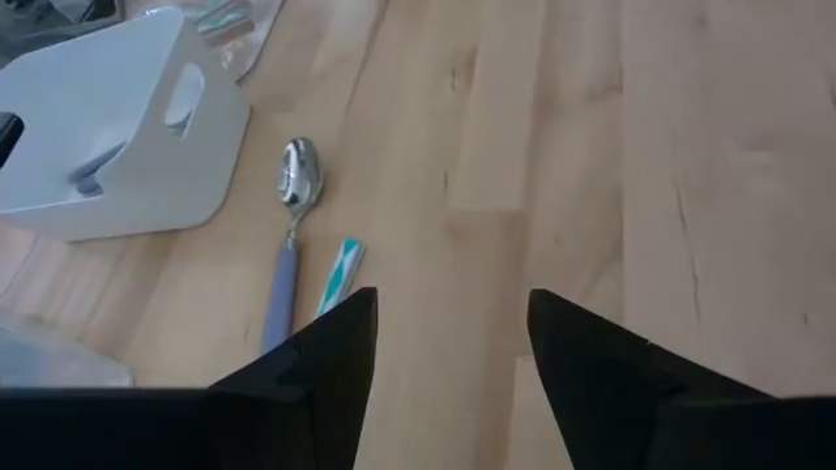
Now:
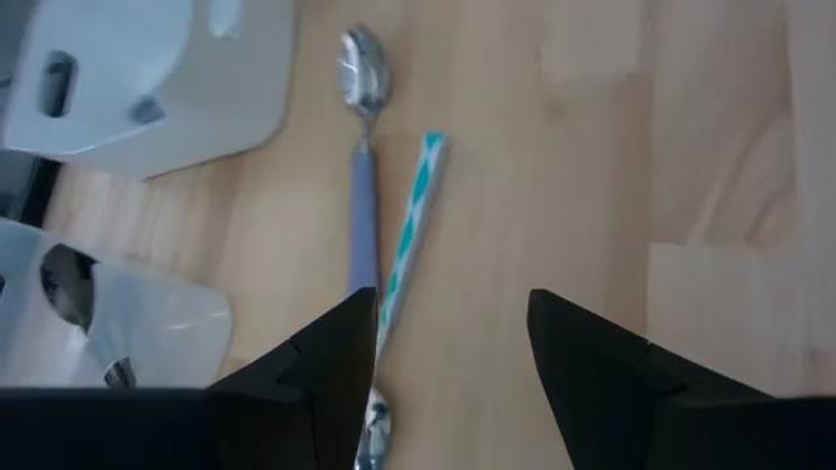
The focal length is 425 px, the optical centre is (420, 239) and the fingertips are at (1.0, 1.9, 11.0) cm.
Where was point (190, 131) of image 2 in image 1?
[128, 206]
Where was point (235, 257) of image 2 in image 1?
[149, 331]
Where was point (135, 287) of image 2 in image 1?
[34, 358]
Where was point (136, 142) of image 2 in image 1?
[73, 211]
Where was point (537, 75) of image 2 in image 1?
[443, 200]
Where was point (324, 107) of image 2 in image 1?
[259, 202]
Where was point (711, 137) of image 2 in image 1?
[567, 269]
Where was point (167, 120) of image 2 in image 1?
[108, 195]
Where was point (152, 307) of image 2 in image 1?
[50, 376]
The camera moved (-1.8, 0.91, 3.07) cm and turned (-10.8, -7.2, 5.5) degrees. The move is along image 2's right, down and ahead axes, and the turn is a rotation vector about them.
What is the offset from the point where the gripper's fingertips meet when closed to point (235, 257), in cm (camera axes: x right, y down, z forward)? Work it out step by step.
Match in image 1: (149, 331)
Lens distortion: small, but the shift is too small to rely on once the turn is undone
Depth ≈ 27.3 cm
Right of the camera = (x − centre x) × depth ÷ focal length = (235 − 420) × 27.3 ÷ 425 = -11.9 cm
Down from the camera = (y − centre y) × depth ÷ focal length = (257 − 239) × 27.3 ÷ 425 = 1.2 cm
From the fingertips = (right, down, depth) − fingertips = (-11.9, 1.2, 27.3) − (1.0, 1.9, 11.0) = (-12.9, -0.7, 16.3) cm
If I closed now, would that point be between the fingertips? no
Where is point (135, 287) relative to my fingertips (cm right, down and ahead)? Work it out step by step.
Match in image 1: (34, 358)
Lens distortion: small
Corrected for the turn = (34, 358) rotated by (10.8, 7.2, -5.5) degrees = (141, 297)
Disparity in y = 297 − 287 = 10 px
Pixels from centre = 297 − 239 = 58 px
Depth = (focal length × move down − pixels from centre × move ahead) ÷ disparity = (425 × 0.91 − 58 × 3.07) ÷ 10 = (386.75 − 178.06) ÷ 10 = 208.69 ÷ 10 = 20.9 cm
Right of the camera ≈ -14.2 cm
Down from the camera ≈ 2.4 cm
From the fingertips = (right, down, depth) − fingertips = (-14.2, 2.4, 20.9) − (1.0, 1.9, 11.0) = (-15.2, 0.5, 9.9) cm
If I closed now, would that point be between the fingertips? no
